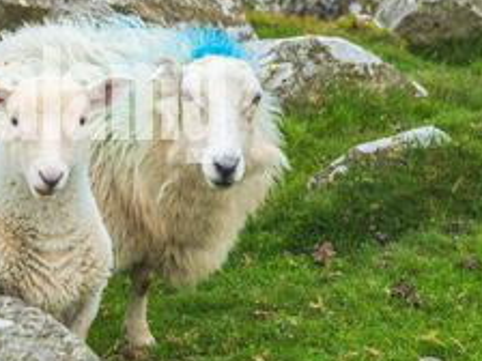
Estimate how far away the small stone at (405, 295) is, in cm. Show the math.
Opposite edges: (388, 288), (422, 304)
Actual size ≈ 28.9 cm
Size in pixels = √((422 - 388)² + (304 - 288)²) = 38 px
Focal length ≈ 1410 px
Distance from the camera = focal length · actual size / size in pixels = 1410 · 28.9 / 38 = 1072.3 cm
